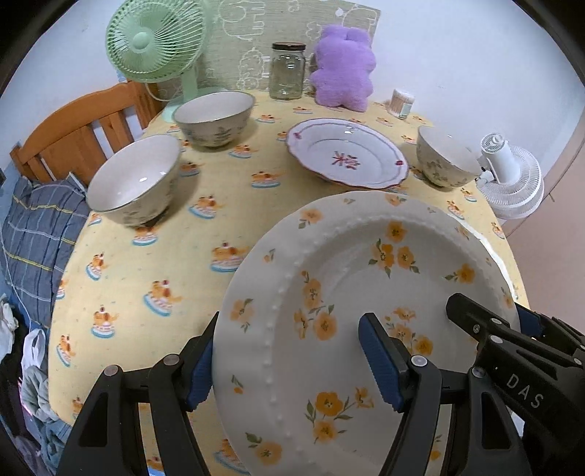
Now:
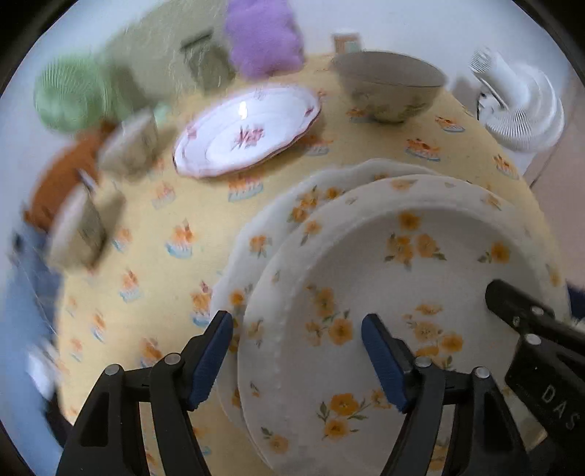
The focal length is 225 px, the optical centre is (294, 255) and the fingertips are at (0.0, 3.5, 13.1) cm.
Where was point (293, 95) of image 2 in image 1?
[383, 141]
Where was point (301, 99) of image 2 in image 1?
[390, 148]
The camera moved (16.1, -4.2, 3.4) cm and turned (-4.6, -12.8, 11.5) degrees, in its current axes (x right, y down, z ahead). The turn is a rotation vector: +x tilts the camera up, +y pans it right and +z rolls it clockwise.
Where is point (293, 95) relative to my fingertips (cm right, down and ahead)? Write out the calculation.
In image 1: (383, 141)
Lens distortion: too large to triangulate
Depth ≈ 22.2 cm
Right of the camera ≈ -0.2 cm
Down from the camera ≈ -19.3 cm
Offset = (right, down, depth) - fingertips = (-0.2, -19.3, 22.2) - (0.0, 3.5, 13.1) = (-0.2, -22.8, 9.1) cm
Between the fingers? no
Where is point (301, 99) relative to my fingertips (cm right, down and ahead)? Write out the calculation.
In image 1: (390, 148)
Lens distortion: too large to triangulate
Depth ≈ 21.2 cm
Right of the camera ≈ 0.8 cm
Down from the camera ≈ -17.7 cm
Offset = (right, down, depth) - fingertips = (0.8, -17.7, 21.2) - (0.0, 3.5, 13.1) = (0.8, -21.2, 8.1) cm
Between the fingers? no
